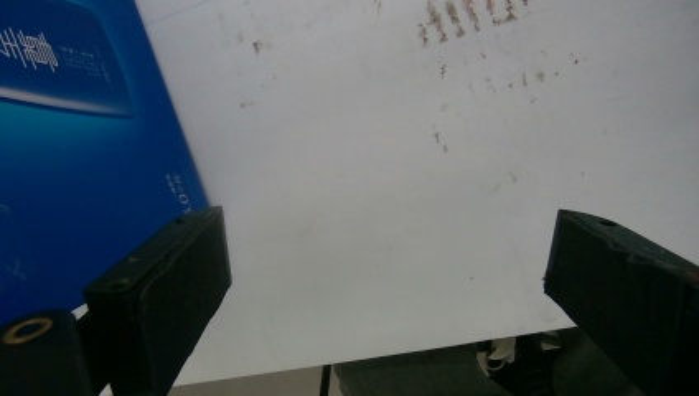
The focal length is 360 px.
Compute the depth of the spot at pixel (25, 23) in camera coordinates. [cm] The spot at pixel (25, 23) is at a depth of 17.5 cm.
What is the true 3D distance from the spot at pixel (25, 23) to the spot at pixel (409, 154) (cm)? Straight-line distance, the spot at pixel (25, 23) to the spot at pixel (409, 154): 22.5 cm.
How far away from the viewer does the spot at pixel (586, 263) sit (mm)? The camera is separated from the spot at pixel (586, 263) by 75 mm.
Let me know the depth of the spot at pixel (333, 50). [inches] Measured from the camera, the spot at pixel (333, 50) is 9.8 in away.
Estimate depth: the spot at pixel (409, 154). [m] The spot at pixel (409, 154) has a depth from the camera of 0.256 m.
